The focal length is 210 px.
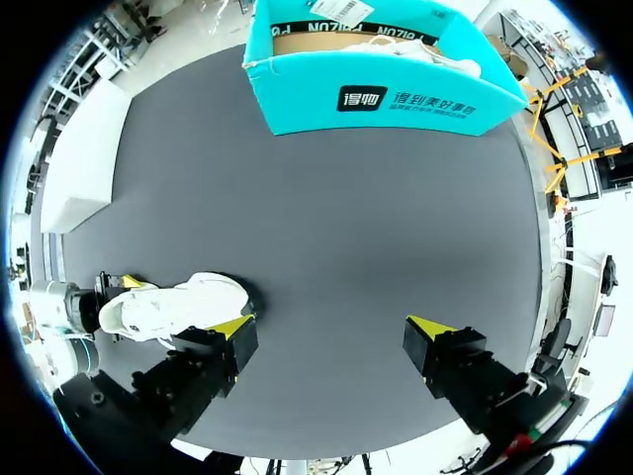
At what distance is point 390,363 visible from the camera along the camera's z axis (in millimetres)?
299

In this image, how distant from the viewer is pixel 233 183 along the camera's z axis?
276 millimetres

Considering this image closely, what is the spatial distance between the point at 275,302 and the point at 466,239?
327mm

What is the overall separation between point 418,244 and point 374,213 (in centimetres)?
8.5

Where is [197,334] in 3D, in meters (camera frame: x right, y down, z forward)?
(-0.055, 0.037, 0.066)

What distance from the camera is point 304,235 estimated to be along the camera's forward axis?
28.5 cm

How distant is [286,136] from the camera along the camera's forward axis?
28.1 centimetres

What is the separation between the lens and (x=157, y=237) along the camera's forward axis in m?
0.27

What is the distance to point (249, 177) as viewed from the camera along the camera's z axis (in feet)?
0.91

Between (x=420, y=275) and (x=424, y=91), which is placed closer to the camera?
(x=424, y=91)

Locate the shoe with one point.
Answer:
(168, 304)

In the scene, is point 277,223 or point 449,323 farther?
point 449,323

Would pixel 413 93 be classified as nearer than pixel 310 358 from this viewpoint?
Yes

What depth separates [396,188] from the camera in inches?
11.58

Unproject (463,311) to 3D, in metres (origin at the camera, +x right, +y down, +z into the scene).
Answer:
(0.240, 0.123, 0.308)

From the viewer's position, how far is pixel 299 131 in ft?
0.91

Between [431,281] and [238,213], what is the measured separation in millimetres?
313

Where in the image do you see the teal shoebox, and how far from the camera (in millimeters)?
(297, 105), 211 millimeters

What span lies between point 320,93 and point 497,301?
1.566 feet
